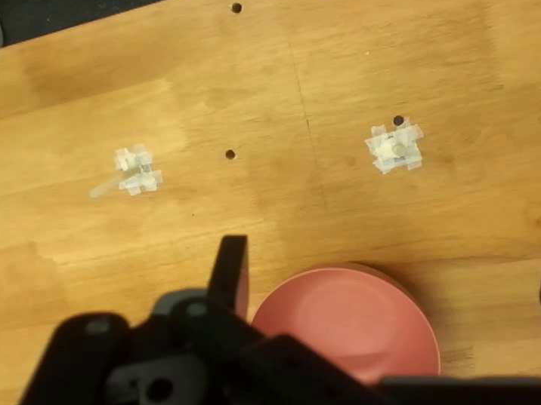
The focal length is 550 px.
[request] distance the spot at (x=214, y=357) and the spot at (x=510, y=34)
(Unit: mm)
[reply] 428 mm
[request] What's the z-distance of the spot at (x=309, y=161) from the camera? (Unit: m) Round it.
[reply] 0.51 m
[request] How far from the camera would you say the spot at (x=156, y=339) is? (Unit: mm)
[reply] 115 mm
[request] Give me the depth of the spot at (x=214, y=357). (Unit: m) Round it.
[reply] 0.10 m
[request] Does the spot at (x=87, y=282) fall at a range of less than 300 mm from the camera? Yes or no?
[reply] No
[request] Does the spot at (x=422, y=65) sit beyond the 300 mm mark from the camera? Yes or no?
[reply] Yes
